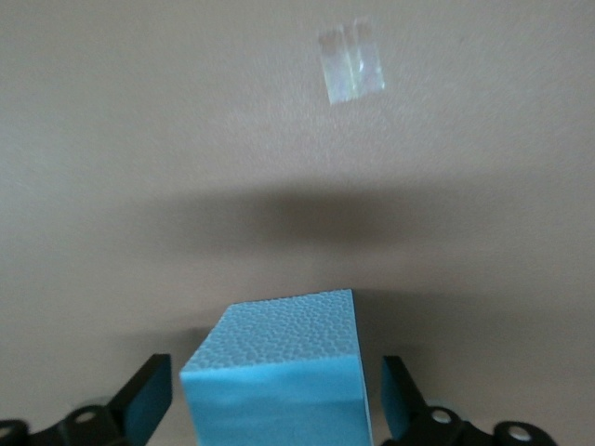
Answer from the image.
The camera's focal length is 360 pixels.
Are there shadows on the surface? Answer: Yes, dark blurry ones
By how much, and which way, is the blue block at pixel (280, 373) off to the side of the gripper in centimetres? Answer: 0.4 cm right.
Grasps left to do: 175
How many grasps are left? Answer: 175 grasps
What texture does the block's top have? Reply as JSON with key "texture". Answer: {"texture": "bumpy, pebbled"}
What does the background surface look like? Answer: Plain, smooth, beige-grey
